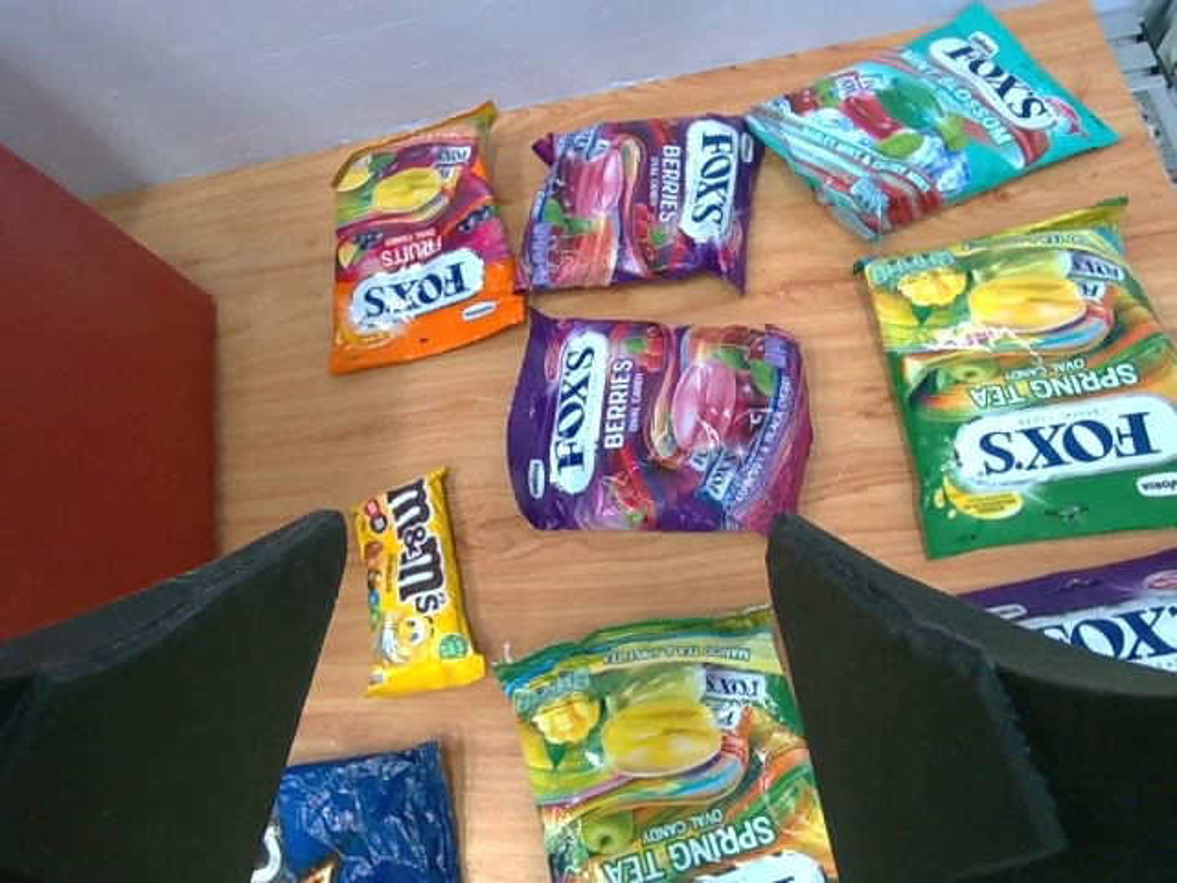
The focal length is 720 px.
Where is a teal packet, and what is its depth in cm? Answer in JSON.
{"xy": [929, 114], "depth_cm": 41.4}
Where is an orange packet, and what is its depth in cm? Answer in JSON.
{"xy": [409, 240], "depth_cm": 47.7}
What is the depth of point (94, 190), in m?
0.622
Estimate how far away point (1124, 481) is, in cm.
32.8
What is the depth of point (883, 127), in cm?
41.9
